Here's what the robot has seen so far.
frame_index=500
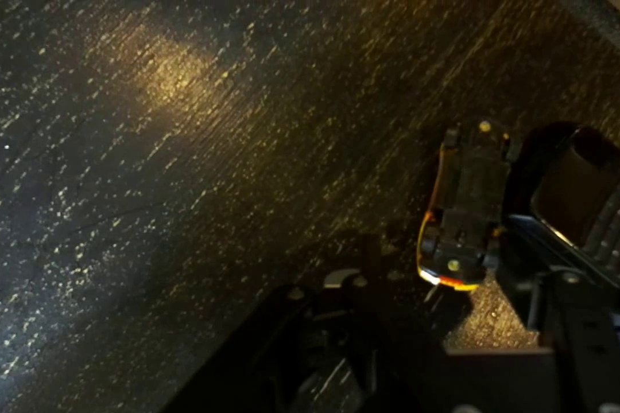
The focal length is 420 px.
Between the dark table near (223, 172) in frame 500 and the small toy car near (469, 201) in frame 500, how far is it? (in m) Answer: 0.099 m
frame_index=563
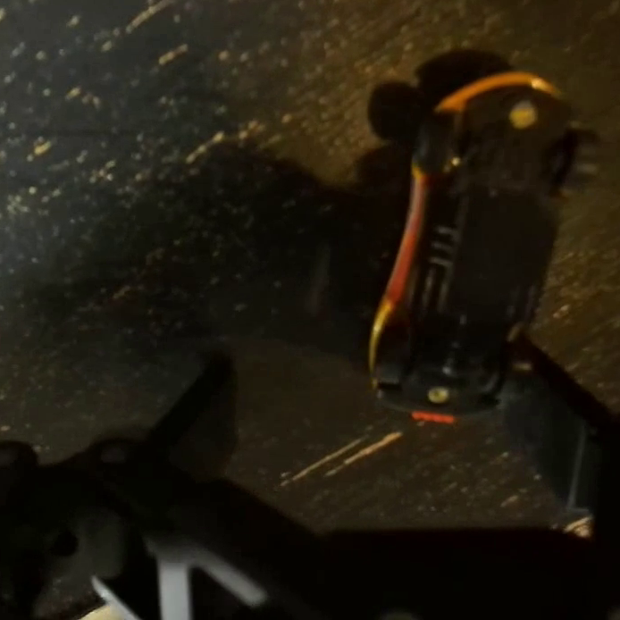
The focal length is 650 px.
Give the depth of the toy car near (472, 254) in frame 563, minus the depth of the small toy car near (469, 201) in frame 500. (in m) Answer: -0.041 m
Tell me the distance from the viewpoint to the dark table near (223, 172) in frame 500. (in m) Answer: 0.169 m
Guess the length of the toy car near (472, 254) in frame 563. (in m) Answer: 0.072 m
